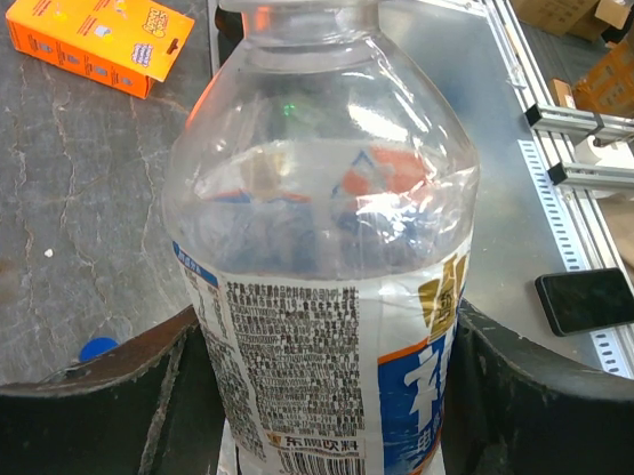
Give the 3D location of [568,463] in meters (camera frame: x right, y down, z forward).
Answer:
(0.034, 0.031, 0.060)

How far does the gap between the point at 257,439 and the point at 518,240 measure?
574mm

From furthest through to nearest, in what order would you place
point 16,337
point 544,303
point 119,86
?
point 544,303 → point 119,86 → point 16,337

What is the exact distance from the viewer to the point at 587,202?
69.0cm

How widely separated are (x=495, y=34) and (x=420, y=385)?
875 mm

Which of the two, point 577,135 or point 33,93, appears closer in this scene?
point 33,93

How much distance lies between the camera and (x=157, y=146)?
0.48 meters

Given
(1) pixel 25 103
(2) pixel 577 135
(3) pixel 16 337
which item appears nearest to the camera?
(3) pixel 16 337

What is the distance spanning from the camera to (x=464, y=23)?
78.4 centimetres

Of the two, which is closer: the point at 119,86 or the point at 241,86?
the point at 241,86

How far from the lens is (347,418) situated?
95mm

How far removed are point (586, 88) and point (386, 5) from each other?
83.43 inches

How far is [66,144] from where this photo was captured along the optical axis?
0.45 metres

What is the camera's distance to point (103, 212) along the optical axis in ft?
1.42

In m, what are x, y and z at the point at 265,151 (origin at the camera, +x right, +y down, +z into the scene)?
(-0.009, -0.016, 0.081)

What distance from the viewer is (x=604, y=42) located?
110.53 inches

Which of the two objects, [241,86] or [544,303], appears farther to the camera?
[544,303]

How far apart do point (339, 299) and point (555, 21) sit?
3.11 metres

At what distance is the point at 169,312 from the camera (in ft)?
1.36

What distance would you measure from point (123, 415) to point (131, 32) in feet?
1.66

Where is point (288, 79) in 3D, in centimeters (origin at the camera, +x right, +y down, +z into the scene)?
(-0.5, -3.0, 8.4)

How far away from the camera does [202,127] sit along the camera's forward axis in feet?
0.29

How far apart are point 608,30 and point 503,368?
138.44 inches
